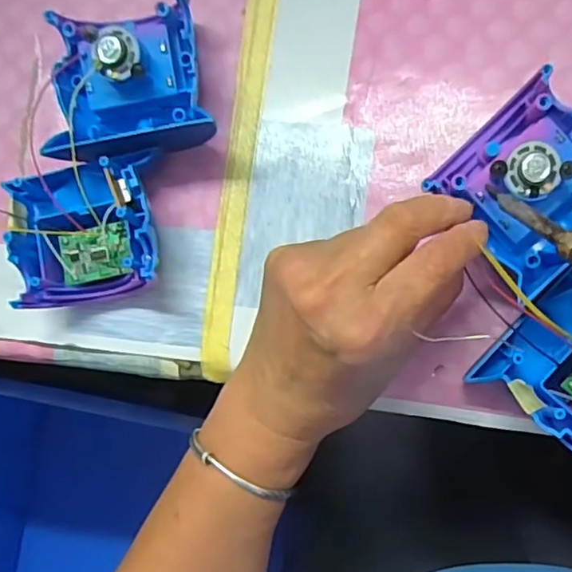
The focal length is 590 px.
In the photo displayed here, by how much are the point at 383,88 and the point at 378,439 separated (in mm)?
242

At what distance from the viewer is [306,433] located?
28.6 centimetres

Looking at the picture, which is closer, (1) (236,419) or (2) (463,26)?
(1) (236,419)

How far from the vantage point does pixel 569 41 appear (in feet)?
1.070

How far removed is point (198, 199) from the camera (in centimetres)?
36.5

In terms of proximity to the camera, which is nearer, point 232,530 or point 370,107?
point 232,530

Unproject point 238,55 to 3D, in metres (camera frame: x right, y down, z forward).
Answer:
(-0.026, -0.132, 0.372)

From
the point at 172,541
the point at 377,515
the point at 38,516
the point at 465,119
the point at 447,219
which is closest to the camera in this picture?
the point at 447,219

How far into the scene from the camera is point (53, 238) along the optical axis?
1.171ft

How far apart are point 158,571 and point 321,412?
12.0cm

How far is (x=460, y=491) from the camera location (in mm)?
414

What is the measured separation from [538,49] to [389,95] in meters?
0.083

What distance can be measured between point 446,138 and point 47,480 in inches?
31.47

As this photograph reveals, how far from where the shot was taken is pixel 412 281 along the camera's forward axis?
23.9 centimetres

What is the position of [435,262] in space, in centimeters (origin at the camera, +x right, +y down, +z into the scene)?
(6.3, -0.9, 24.4)

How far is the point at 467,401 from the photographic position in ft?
1.009

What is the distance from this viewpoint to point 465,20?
34.2cm

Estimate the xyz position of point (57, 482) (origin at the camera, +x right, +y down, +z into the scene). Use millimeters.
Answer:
(-347, 303, 899)

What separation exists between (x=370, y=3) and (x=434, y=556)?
1.204 ft

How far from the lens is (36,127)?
37.9 centimetres

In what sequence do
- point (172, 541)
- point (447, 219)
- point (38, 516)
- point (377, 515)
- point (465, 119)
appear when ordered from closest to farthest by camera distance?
point (447, 219) → point (172, 541) → point (465, 119) → point (377, 515) → point (38, 516)

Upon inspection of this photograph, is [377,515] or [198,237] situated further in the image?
[377,515]

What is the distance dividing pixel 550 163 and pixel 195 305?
0.206 metres
